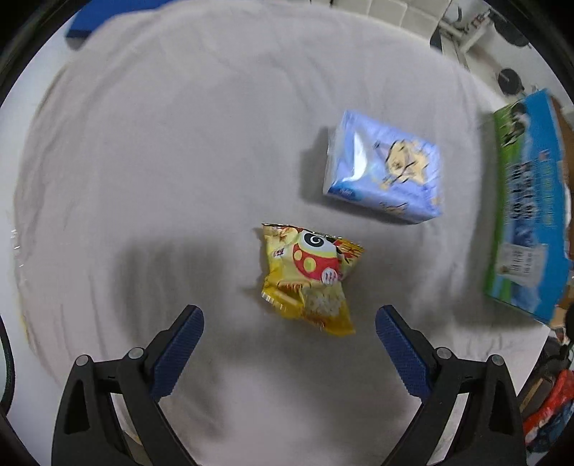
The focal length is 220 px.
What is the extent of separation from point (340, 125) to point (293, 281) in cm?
12.0

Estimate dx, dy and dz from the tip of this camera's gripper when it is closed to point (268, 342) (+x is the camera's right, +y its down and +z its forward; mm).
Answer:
(-17, 49, 41)

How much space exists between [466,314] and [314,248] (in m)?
0.192

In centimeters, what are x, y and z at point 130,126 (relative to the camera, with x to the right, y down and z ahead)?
(-16.3, -12.0, 16.1)

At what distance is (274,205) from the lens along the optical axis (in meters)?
0.167

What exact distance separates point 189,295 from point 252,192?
10.0 centimetres

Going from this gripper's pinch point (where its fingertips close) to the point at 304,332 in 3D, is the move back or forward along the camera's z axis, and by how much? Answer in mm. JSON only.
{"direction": "forward", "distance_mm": 40}

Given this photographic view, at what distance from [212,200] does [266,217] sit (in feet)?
0.151

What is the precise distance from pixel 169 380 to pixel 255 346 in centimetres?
11.3

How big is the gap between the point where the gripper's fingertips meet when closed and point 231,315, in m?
0.066

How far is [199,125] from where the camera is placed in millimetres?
163

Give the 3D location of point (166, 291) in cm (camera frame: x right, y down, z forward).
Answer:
(-10.7, 4.4, 17.1)

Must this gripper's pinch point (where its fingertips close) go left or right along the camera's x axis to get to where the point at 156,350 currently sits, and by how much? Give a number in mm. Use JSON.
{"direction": "left", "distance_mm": 51}

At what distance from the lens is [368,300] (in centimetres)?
17.0

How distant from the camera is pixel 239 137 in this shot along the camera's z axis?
16.4cm

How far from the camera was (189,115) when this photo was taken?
0.162 m

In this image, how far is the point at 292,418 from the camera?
0.177 meters

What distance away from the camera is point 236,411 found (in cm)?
17.7

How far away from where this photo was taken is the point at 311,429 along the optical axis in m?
0.179

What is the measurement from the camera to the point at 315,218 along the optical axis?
0.548 feet

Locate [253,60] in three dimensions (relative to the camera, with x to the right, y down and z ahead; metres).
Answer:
(-0.034, -0.178, 0.159)

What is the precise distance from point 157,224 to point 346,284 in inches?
6.59
